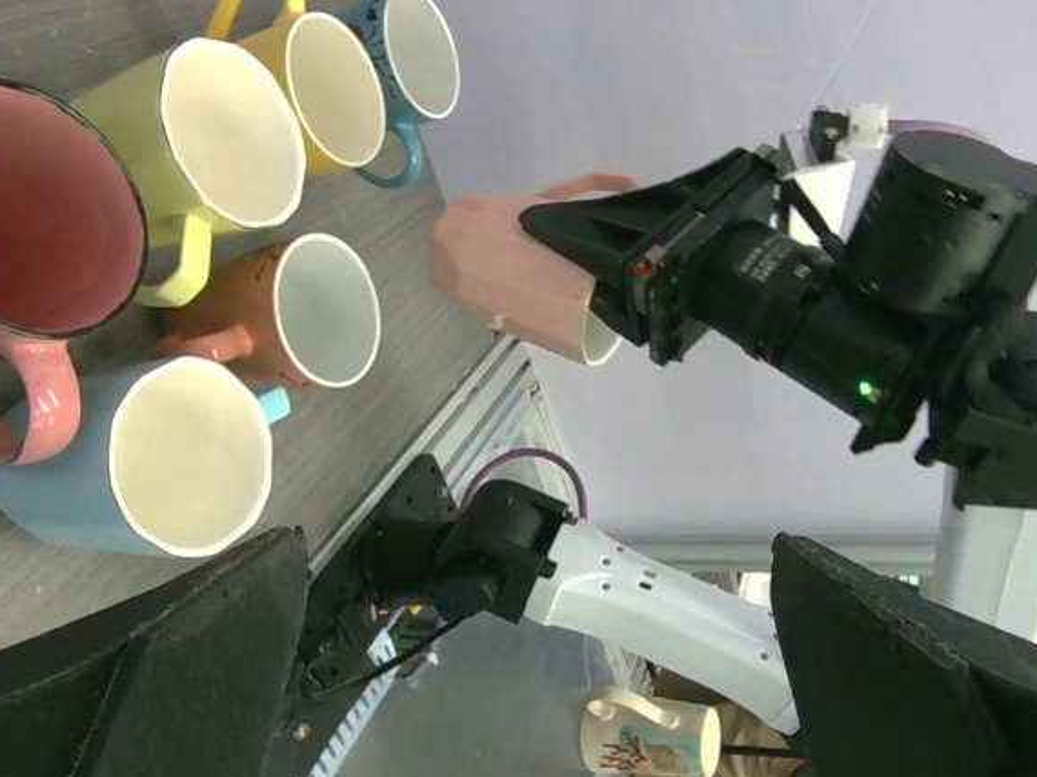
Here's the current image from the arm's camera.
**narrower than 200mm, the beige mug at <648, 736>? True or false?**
true

